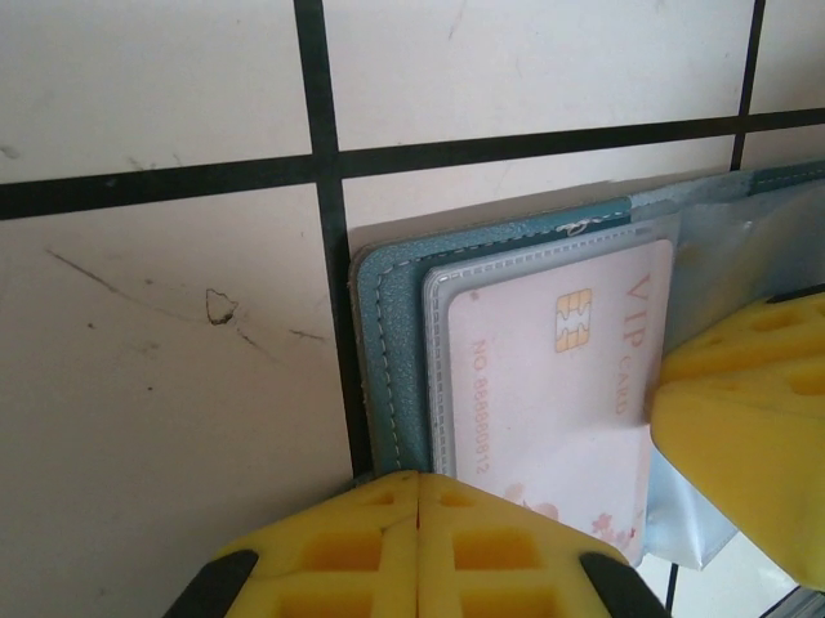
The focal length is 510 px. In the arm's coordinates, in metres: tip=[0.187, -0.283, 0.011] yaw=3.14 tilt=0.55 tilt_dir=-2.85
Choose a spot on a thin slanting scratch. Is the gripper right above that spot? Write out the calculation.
Thin slanting scratch: at (96, 273)
Where the gripper would land: (405, 484)
Gap right in the picture ≈ -0.044 m
Gap up in the picture ≈ 0.046 m
Picture right, in the arm's axes = (cos(yaw), sin(yaw)) = (cos(3.14), sin(3.14)) = (-1.000, 0.002)
Picture up, in the arm's axes = (-sin(yaw), cos(yaw)) = (-0.002, -1.000)
Move = gap right * picture right + gap up * picture up = -0.044 * (-1.000, 0.002) + 0.046 * (-0.002, -1.000) = (0.044, -0.046) m
Goal = tip + move = (0.187, -0.283) + (0.044, -0.046) = (0.231, -0.329) m
Length of the move = sqrt(0.044^2 + (-0.046)^2) = 0.064 m
Lined up (within 0.02 m)? 0.064 >= 0.02, so no
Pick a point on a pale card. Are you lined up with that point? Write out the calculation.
Pale card: at (548, 385)
Where the gripper would land: (405, 484)
Gap right in the picture ≈ 0.026 m
Gap up in the picture ≈ 0.018 m
Picture right, in the arm's axes = (cos(yaw), sin(yaw)) = (cos(3.14), sin(3.14)) = (-1.000, 0.002)
Picture up, in the arm's axes = (-sin(yaw), cos(yaw)) = (-0.002, -1.000)
Move = gap right * picture right + gap up * picture up = 0.026 * (-1.000, 0.002) + 0.018 * (-0.002, -1.000) = (-0.026, -0.018) m
Goal = tip + move = (0.187, -0.283) + (-0.026, -0.018) = (0.161, -0.301) m
Length of the move = sqrt((-0.026)^2 + (-0.018)^2) = 0.032 m
Lined up (within 0.02 m)? 0.032 >= 0.02, so no
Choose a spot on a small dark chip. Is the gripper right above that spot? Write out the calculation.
Small dark chip: at (222, 307)
Where the gripper would land: (405, 484)
Gap right in the picture ≈ -0.030 m
Gap up in the picture ≈ 0.040 m
Picture right, in the arm's axes = (cos(yaw), sin(yaw)) = (cos(3.14), sin(3.14)) = (-1.000, 0.002)
Picture up, in the arm's axes = (-sin(yaw), cos(yaw)) = (-0.002, -1.000)
Move = gap right * picture right + gap up * picture up = -0.030 * (-1.000, 0.002) + 0.040 * (-0.002, -1.000) = (0.030, -0.040) m
Goal = tip + move = (0.187, -0.283) + (0.030, -0.040) = (0.217, -0.323) m
Length of the move = sqrt(0.030^2 + (-0.040)^2) = 0.050 m
Lined up (within 0.02 m)? 0.050 >= 0.02, so no
